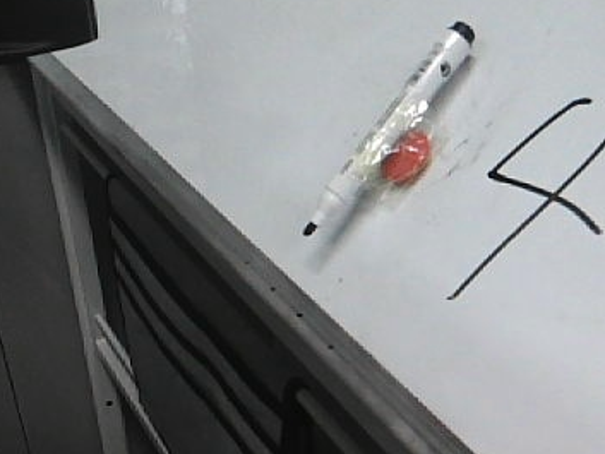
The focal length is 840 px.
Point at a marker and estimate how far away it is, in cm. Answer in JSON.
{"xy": [341, 192], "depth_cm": 41.3}
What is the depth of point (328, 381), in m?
0.41
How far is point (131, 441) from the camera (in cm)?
137.7
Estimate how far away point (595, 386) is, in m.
0.32
